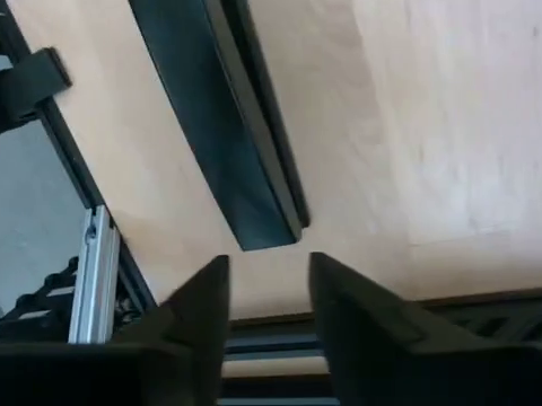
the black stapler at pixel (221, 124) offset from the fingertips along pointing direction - 2.4 in.
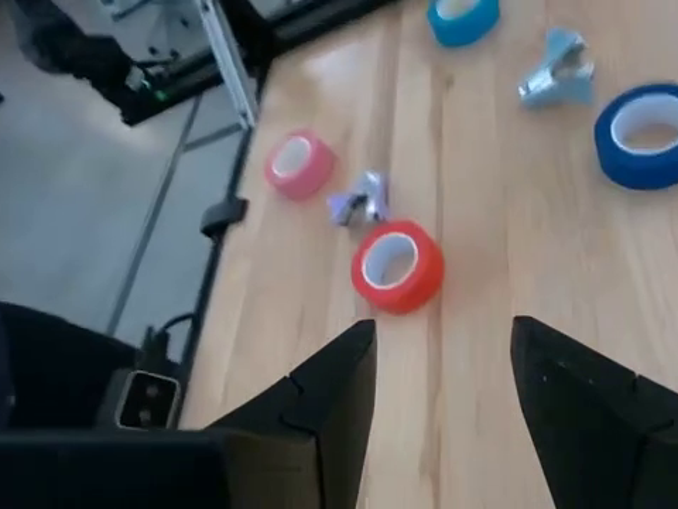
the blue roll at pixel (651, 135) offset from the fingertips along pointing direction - 7.4 in.
